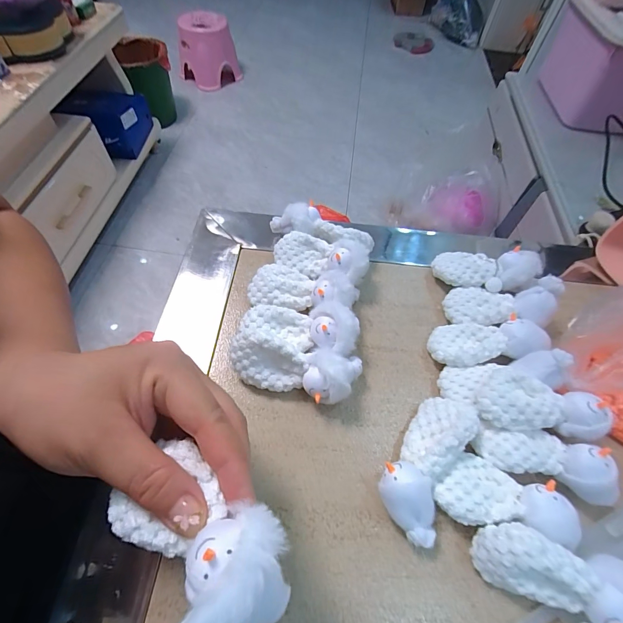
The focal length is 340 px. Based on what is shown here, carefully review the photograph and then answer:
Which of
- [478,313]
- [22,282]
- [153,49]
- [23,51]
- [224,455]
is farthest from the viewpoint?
[153,49]

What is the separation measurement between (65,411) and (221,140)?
1708 millimetres

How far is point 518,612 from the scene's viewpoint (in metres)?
0.190

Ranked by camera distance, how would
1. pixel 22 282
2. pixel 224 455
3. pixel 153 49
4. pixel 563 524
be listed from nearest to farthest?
pixel 224 455 < pixel 563 524 < pixel 22 282 < pixel 153 49

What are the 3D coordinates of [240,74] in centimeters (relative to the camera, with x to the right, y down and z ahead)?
(-40.6, -136.5, 196.0)

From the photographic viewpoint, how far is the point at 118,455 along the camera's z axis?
0.135 m

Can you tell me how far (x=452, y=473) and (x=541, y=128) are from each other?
122.6cm

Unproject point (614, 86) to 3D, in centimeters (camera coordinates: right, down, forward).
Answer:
(74.3, -55.1, 83.5)

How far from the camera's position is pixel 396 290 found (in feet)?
1.017

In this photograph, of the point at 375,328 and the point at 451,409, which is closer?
the point at 451,409

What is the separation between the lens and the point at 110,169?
1144 millimetres

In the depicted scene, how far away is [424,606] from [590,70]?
1217 mm

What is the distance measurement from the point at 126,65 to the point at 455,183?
1.354 m

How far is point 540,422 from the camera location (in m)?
0.218

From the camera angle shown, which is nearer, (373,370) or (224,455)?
(224,455)

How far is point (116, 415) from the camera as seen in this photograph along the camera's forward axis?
142 mm

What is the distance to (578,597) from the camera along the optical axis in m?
0.174

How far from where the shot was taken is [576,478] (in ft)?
0.682

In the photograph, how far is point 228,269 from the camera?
1.014ft

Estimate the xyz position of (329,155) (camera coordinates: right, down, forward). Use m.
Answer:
(0.089, -0.767, 1.675)

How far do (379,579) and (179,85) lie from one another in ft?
7.544

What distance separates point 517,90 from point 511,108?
0.186 ft
